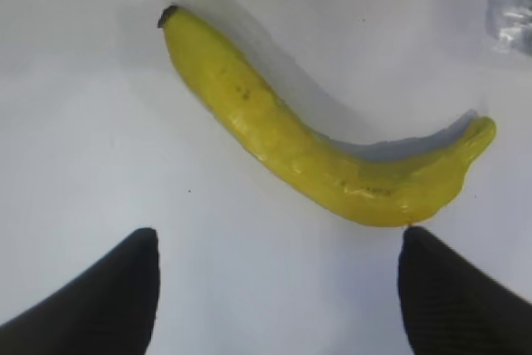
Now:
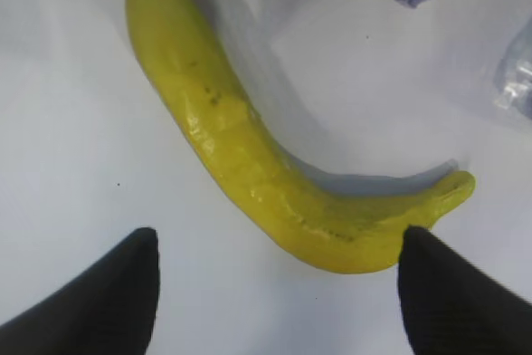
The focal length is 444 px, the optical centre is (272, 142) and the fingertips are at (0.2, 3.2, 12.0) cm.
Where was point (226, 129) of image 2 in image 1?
[260, 117]
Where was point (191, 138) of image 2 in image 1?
[234, 131]
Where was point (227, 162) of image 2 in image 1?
[267, 145]
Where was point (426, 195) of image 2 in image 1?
[453, 144]
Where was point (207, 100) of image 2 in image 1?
[240, 97]
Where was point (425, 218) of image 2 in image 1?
[456, 164]
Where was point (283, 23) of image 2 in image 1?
[290, 27]
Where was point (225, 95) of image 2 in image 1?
[253, 90]
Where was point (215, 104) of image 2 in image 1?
[247, 98]
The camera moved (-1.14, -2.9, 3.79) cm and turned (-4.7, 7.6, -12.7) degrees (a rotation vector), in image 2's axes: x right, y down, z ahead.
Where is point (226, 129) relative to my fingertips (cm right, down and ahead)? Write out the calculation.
In image 1: (260, 117)
Lens distortion: small
Without the rotation = (260, 117) rotated by (4.7, -7.6, 12.7) degrees = (211, 71)
Disparity in y = 71 − 129 = -58 px
Pixels from centre = 71 − 142 = -71 px
Depth = (focal length × move down − pixels from centre × move ahead) / disparity = (444 × (-2.9) − (-71) × 3.79) / (-58) = (-1287.6 − (-269.09)) / (-58) = -1018.51 / (-58) = 17.6 cm
Right of the camera = (x − centre x) × depth / focal length = (226 − 272) × 17.6 / 444 = -1.8 cm
Down from the camera = (y − centre y) × depth / focal length = (129 − 142) × 17.6 / 444 = -0.5 cm
Offset = (right, down, depth) − fingertips = (-1.8, -0.5, 17.6) − (0.2, 3.2, 12.0) = (-2.0, -3.7, 5.6) cm
Would the fingertips close on that exact spot? no
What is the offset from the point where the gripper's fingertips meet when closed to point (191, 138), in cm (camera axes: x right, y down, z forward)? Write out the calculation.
In image 1: (234, 131)
Lens distortion: small
Without the rotation = (234, 131) rotated by (4.7, -7.6, 12.7) degrees = (181, 79)
Disparity in y = 79 − 138 = -59 px
Pixels from centre = 79 − 142 = -63 px
Depth = (focal length × move down − pixels from centre × move ahead) / disparity = (444 × (-2.9) − (-63) × 3.79) / (-59) = (-1287.6 − (-238.77)) / (-59) = -1048.83 / (-59) = 17.8 cm
Right of the camera = (x − centre x) × depth / focal length = (191 − 272) × 17.8 / 444 = -3.2 cm
Down from the camera = (y − centre y) × depth / focal length = (138 − 142) × 17.8 / 444 = -0.2 cm
Offset = (right, down, depth) − fingertips = (-3.2, -0.2, 17.8) − (0.2, 3.2, 12.0) = (-3.4, -3.4, 5.8) cm
Would the fingertips close on that exact spot? no
